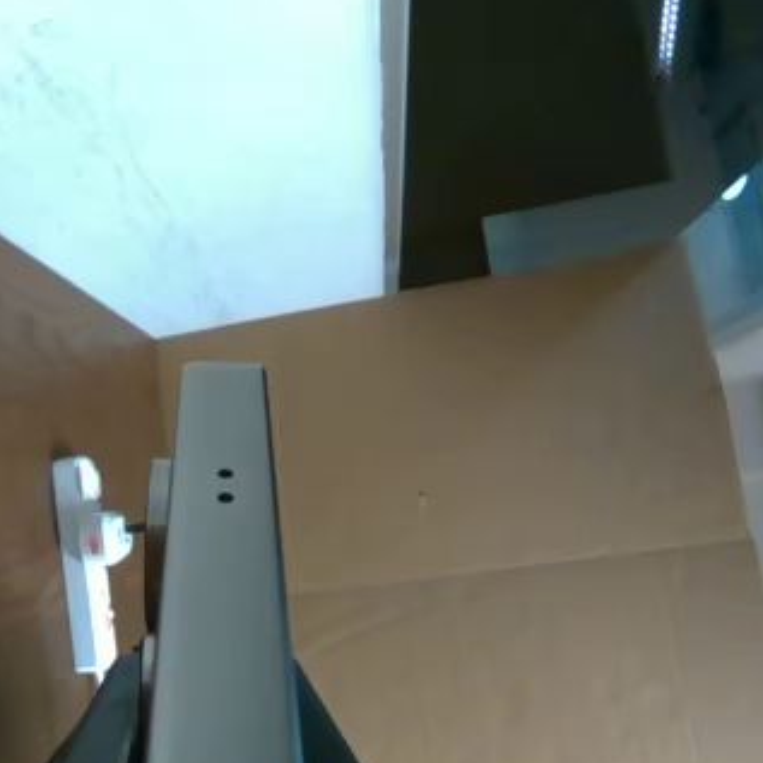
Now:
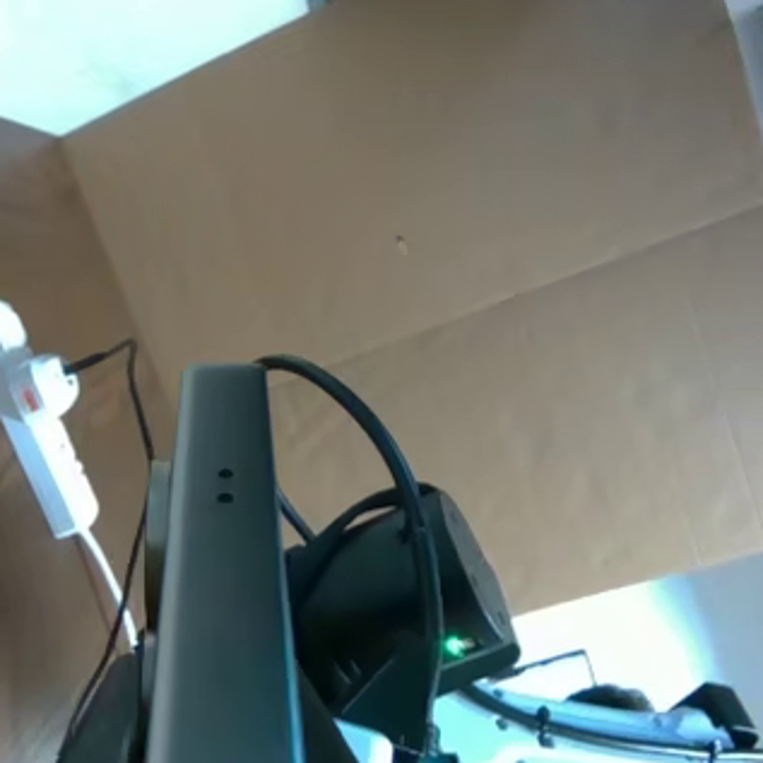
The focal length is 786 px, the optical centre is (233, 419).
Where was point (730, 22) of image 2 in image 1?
[721, 384]
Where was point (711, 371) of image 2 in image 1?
[680, 679]
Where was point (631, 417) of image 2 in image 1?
[603, 705]
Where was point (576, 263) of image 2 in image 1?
[572, 552]
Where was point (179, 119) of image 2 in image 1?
[258, 350]
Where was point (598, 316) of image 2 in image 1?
[584, 603]
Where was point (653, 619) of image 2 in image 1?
out of view
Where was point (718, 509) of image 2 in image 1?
out of view
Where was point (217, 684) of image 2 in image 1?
on the gripper
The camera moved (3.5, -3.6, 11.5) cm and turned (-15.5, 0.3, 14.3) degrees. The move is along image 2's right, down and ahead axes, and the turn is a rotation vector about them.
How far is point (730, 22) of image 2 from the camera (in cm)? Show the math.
Same point in image 1: (721, 384)
Lens distortion: too large to triangulate
Estimated depth ≈ 83.3 cm
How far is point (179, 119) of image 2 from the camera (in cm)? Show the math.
Same point in image 1: (258, 350)
Lens distortion: small
Without the rotation = (258, 350) rotated by (15.5, -0.3, -14.3) degrees = (209, 123)
Parallax in x = 209 - 179 = 30 px
Pixels from centre = 209 - 233 = -24 px
Depth = (focal length * move right - pixels from centre * move ahead) / parallax = (786 * 3.5 - (-24) * 11.5) / 30 = (2751 - (-276)) / 30 = 3027 / 30 = 100.9 cm
